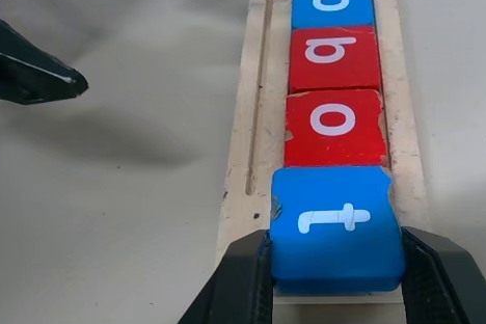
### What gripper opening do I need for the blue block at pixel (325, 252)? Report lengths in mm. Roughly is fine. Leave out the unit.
29

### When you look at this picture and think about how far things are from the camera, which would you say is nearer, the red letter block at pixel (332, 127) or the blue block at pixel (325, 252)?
blue block

